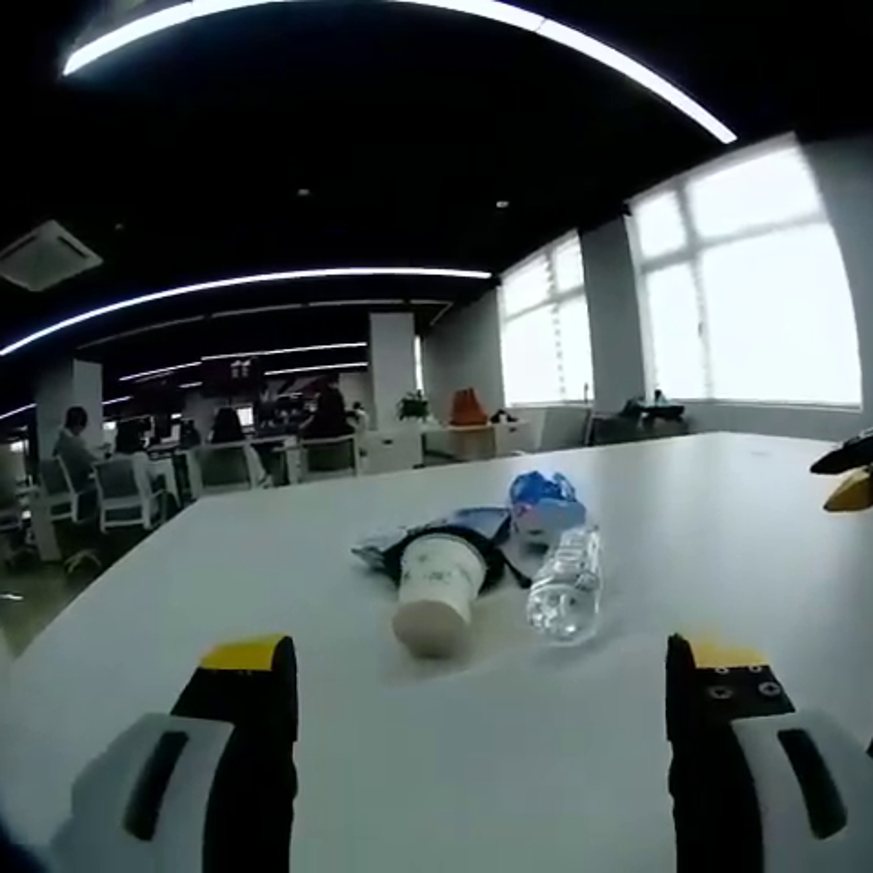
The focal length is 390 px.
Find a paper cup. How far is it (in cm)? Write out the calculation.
Position in the image: (442, 577)
Opposite edges: (401, 590), (473, 601)
Size in pixels = sqrt((473 - 401)^2 + (601 - 590)^2) = 73 px
True size: about 5.3 cm
Depth = focal length * true size / size in pixels = 390 * 5.3 / 73 = 28.3 cm
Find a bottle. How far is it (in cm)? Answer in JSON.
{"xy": [566, 582], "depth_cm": 26.4}
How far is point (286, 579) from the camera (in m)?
0.401
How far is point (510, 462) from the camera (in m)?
1.162
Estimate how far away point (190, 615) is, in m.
0.290
